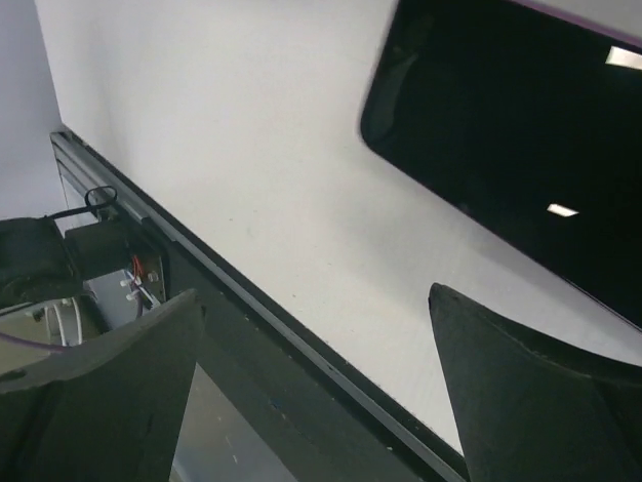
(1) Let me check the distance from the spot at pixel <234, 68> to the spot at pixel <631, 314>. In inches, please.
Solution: 9.4 inches
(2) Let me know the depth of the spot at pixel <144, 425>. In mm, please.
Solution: 98 millimeters
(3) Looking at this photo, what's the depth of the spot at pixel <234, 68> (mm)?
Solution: 251 millimeters
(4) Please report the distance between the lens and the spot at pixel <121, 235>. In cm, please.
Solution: 46.5 centimeters
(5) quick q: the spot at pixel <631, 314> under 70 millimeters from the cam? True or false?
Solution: false
